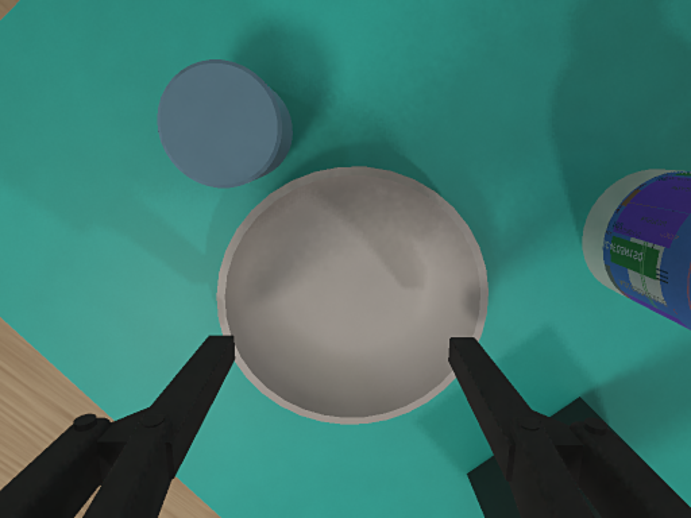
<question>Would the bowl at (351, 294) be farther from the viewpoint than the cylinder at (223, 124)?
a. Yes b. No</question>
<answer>a</answer>
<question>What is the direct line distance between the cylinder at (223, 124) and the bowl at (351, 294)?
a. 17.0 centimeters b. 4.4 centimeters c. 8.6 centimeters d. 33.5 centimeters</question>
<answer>c</answer>
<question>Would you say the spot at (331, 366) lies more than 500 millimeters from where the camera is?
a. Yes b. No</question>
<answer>b</answer>
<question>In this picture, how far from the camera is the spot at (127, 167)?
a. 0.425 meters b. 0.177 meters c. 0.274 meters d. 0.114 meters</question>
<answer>b</answer>
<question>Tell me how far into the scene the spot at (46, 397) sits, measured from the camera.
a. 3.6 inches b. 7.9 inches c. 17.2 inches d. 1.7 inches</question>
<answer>b</answer>
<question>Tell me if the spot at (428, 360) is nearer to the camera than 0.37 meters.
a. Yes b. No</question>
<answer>a</answer>
